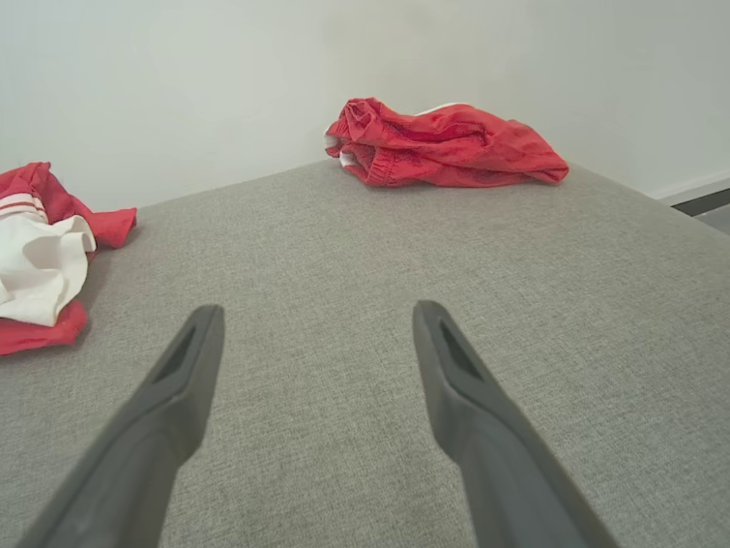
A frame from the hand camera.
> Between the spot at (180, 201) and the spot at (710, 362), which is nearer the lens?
the spot at (710, 362)
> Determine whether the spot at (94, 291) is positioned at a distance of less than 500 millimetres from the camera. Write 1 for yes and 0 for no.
1
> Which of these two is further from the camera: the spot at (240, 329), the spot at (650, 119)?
the spot at (650, 119)
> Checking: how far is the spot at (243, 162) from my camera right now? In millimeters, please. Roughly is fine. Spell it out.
six hundred sixteen millimetres
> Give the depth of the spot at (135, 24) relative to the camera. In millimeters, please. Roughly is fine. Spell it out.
five hundred seventeen millimetres
